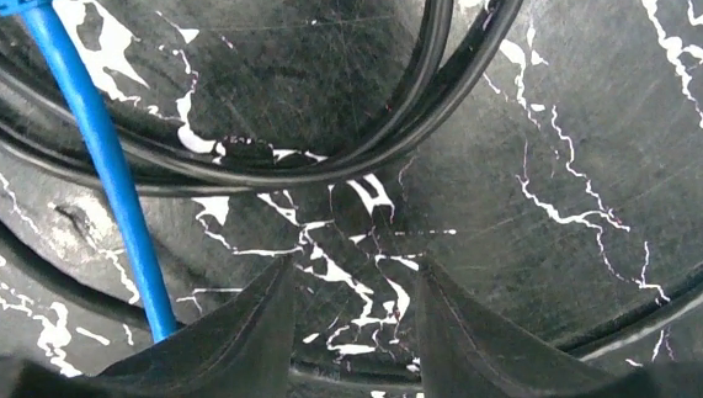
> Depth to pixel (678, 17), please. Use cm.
I'd estimate 13.3 cm.
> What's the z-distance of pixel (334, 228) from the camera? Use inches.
About 6.4 in from the camera.
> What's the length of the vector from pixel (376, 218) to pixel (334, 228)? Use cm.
About 1.3 cm apart.
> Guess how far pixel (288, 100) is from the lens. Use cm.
14.0 cm from the camera.
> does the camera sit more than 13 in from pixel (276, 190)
No.
